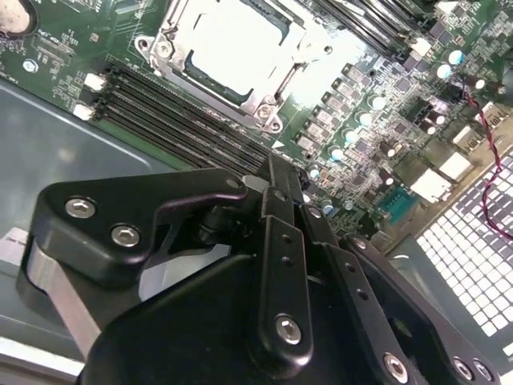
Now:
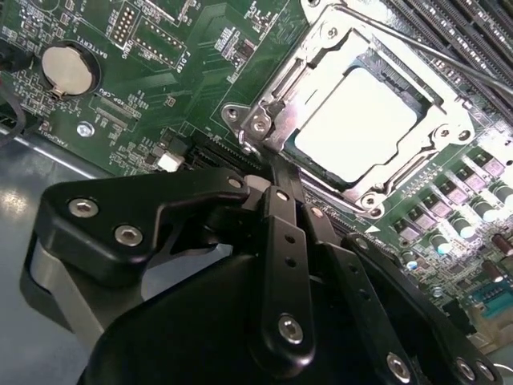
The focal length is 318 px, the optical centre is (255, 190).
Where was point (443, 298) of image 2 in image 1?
[357, 213]
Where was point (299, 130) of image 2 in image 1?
[193, 50]
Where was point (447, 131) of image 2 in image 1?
[311, 45]
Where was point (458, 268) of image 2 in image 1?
[360, 179]
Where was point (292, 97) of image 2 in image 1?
[182, 22]
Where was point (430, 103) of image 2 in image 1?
[291, 21]
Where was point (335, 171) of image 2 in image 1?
[229, 86]
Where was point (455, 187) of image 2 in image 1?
[331, 95]
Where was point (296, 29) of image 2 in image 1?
out of view
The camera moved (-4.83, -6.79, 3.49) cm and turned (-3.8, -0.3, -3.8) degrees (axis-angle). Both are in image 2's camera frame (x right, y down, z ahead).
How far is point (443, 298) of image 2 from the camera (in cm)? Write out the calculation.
Match in image 1: (357, 213)
Lens distortion: small
Without the rotation = (357, 213) rotated by (3.8, 0.3, 3.8) degrees = (357, 199)
Disparity in y = 199 - 298 = -99 px
Pixels from centre = 199 - 190 = 9 px
Depth = (focal length * move down - pixels from centre * move ahead) / disparity = (318 * (-6.79) - 9 * 3.49) / (-99) = (-2159.22 - 31.41) / (-99) = -2190.63 / (-99) = 22.1 cm
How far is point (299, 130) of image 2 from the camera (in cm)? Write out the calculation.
Match in image 1: (193, 50)
Lens distortion: small
Without the rotation = (193, 50) rotated by (3.8, 0.3, 3.8) degrees = (203, 20)
Disparity in y = 20 - 130 = -110 px
Pixels from centre = 20 - 190 = -170 px
Depth = (focal length * move down - pixels from centre * move ahead) / disparity = (318 * (-6.79) - (-170) * 3.49) / (-110) = (-2159.22 - (-593.3)) / (-110) = -1565.92 / (-110) = 14.2 cm
